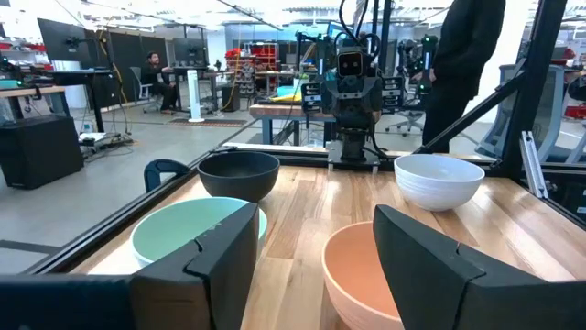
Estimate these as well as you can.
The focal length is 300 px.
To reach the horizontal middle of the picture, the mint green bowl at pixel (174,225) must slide right.
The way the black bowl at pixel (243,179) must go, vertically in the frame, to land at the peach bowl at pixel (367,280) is down.
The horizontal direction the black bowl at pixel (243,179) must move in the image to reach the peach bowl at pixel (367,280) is right.
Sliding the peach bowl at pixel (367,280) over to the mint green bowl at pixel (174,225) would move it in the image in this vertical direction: up.
